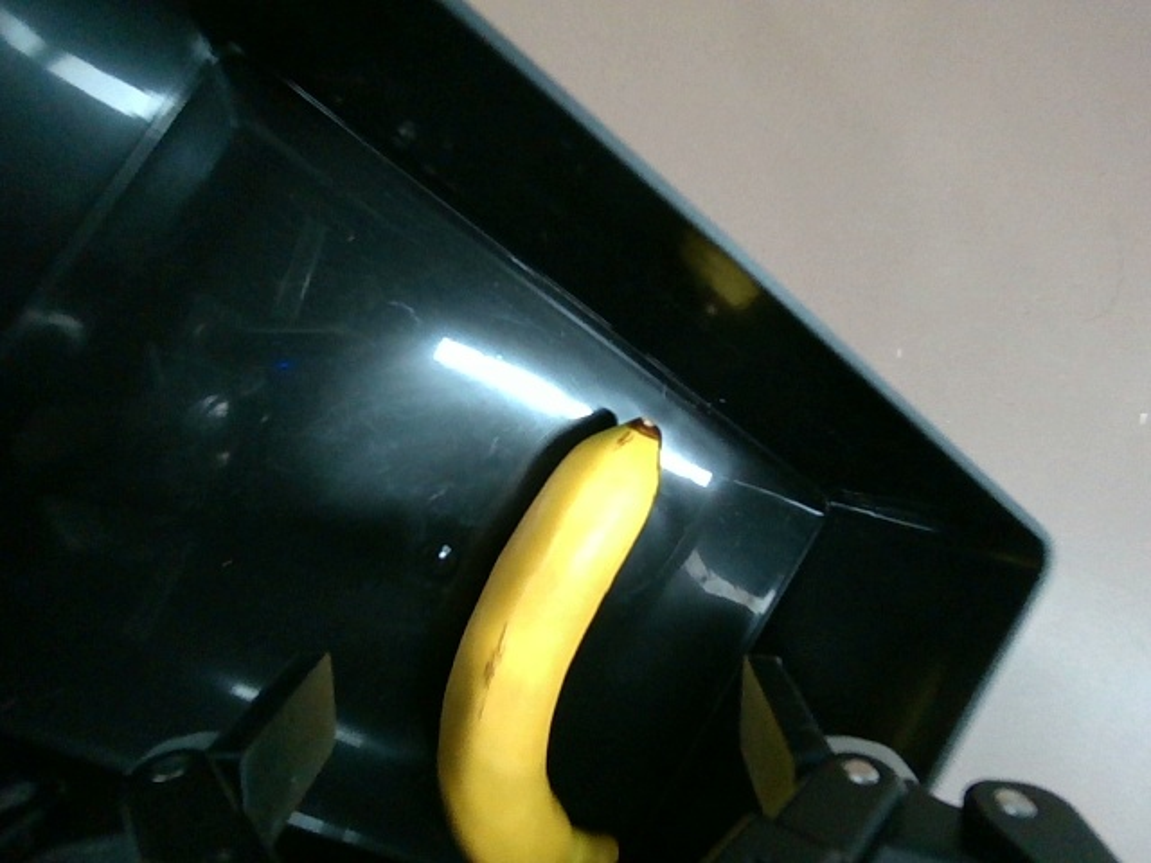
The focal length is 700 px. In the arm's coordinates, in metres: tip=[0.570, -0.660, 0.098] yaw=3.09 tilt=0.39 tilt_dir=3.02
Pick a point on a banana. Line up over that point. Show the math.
Banana: at (542, 630)
Going straight down, the gripper lands at: (448, 579)
Offset right in the picture: about 0.024 m
Offset up in the picture: about -0.010 m
Picture right, in the arm's axes = (cos(yaw), sin(yaw)) = (cos(3.09), sin(3.09)) = (-0.999, 0.052)
Picture up, in the arm's axes = (-sin(yaw), cos(yaw)) = (-0.052, -0.999)
Move = offset right * picture right + offset up * picture up = 0.024 * (-0.999, 0.052) + (-0.010) * (-0.052, -0.999) = (-0.023, 0.011) m
Goal = tip + move = (0.570, -0.660) + (-0.023, 0.011) = (0.547, -0.649) m
Distance to move = sqrt((-0.023)^2 + 0.011^2) = 0.025 m
Already lined up (within 0.02 m)? 0.025 >= 0.02, so no
